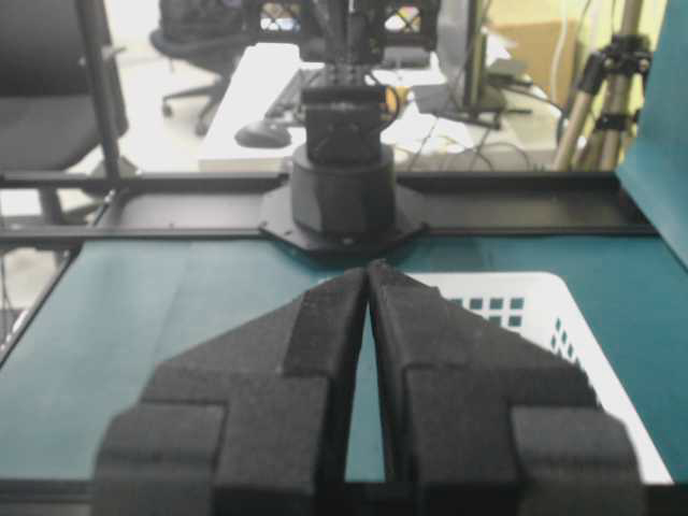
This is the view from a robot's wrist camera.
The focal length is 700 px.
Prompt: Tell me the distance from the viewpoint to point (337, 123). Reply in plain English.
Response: Depth: 68.2 cm.

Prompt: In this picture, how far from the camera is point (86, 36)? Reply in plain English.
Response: It's about 79.1 cm away.

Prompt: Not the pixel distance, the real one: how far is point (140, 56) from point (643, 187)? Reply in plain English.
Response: That's roughly 288.2 cm.

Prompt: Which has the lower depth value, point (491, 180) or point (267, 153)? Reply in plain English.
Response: Should be point (491, 180).

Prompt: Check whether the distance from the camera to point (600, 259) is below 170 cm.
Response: yep

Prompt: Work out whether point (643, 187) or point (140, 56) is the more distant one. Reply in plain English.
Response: That's point (140, 56).

